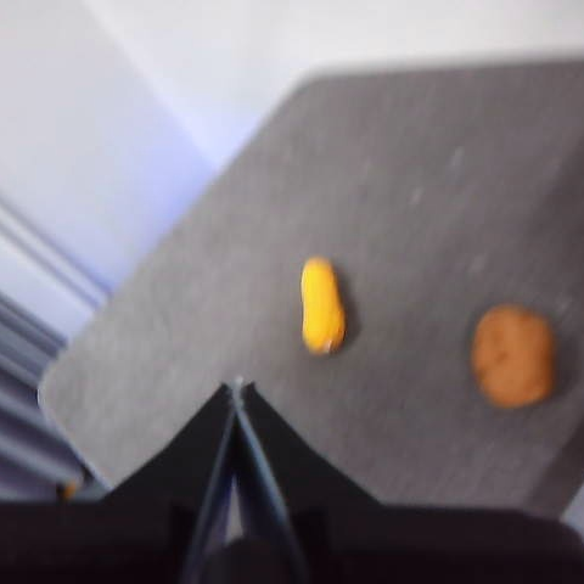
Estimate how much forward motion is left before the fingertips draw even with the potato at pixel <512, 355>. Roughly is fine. The potato at pixel <512, 355> lies ahead of the gripper tips, along the gripper axis, by 28 centimetres.
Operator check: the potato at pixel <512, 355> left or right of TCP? To line up with the potato at pixel <512, 355>, the gripper must shift right.
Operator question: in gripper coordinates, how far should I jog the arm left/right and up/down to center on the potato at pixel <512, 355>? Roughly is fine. The alignment correction needed for the potato at pixel <512, 355> in the gripper frame is 22 centimetres right and 13 centimetres down.
